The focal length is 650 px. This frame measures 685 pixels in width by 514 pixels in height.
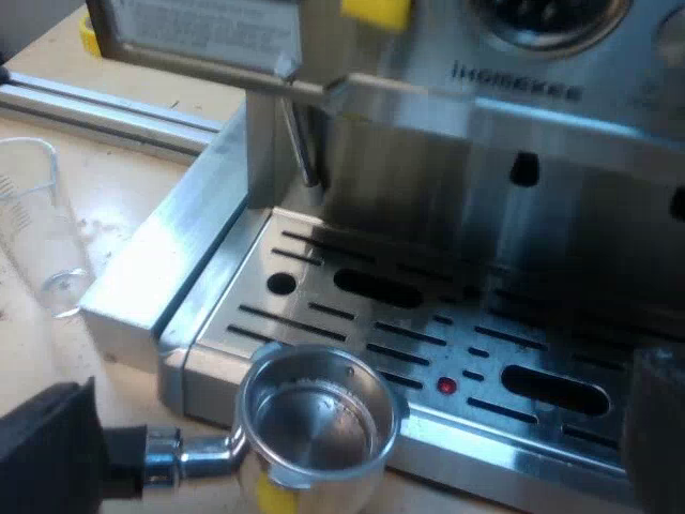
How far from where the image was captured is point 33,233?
0.383 metres

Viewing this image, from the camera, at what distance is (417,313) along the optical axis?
15.10 inches

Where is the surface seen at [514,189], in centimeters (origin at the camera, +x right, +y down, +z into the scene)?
(9.1, -4.5, 36.7)

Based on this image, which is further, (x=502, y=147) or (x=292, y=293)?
(x=292, y=293)

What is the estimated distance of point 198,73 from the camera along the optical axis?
241 millimetres

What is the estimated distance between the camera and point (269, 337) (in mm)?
369

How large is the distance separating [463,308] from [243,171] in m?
0.191

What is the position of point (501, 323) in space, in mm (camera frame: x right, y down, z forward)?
(86, 32, 379)

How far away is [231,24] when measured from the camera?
0.724 ft

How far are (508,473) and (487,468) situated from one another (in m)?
0.011

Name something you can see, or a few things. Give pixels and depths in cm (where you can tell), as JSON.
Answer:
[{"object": "thin steam wand", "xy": [300, 150], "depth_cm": 38.9}, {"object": "clear measuring glass", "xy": [37, 230]}]

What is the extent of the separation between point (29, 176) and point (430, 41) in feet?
0.978

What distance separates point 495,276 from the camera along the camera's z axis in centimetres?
40.3

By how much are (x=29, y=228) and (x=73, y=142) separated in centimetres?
21.9

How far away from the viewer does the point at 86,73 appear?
25.11 inches

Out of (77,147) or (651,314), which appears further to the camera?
(77,147)

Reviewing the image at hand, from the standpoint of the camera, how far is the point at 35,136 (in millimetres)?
577

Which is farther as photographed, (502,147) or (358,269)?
(358,269)
